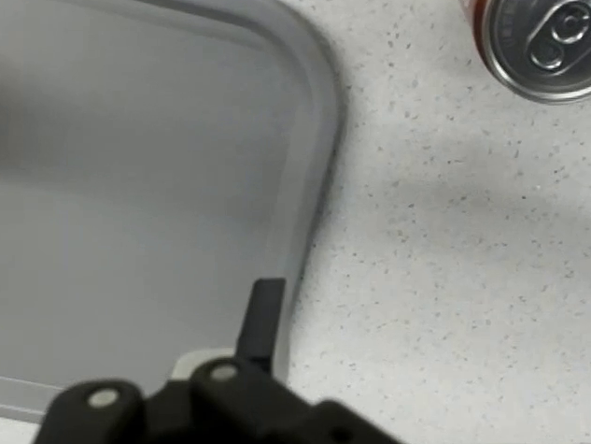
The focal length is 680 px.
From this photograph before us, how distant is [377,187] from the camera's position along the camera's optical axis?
361 millimetres

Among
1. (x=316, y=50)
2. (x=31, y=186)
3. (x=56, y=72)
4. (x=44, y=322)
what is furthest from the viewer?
(x=44, y=322)

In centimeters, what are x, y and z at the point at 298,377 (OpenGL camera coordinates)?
(0.2, -10.0, -44.0)

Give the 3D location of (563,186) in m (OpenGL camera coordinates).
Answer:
(0.142, 0.019, -0.351)

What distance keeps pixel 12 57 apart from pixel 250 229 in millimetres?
144

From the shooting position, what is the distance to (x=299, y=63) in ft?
1.023

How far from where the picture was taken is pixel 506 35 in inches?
8.31

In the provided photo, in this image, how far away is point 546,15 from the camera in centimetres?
20.5

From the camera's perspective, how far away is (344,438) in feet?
0.299

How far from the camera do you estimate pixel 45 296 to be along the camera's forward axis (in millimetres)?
417

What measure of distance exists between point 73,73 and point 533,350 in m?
0.306

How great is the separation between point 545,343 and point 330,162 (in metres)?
0.185

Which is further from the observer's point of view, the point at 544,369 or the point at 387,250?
the point at 544,369

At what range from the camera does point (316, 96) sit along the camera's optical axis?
319 mm

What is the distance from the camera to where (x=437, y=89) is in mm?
329

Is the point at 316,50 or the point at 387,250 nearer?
the point at 316,50

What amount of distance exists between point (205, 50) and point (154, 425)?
0.246m

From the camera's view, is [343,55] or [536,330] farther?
[536,330]

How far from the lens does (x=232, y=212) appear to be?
374mm

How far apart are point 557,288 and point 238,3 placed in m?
0.238

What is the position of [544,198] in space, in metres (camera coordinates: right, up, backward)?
(0.133, 0.013, -0.356)

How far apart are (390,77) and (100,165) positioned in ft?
0.519

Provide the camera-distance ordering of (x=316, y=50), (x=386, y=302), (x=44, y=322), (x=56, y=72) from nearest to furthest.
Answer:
1. (x=316, y=50)
2. (x=56, y=72)
3. (x=386, y=302)
4. (x=44, y=322)
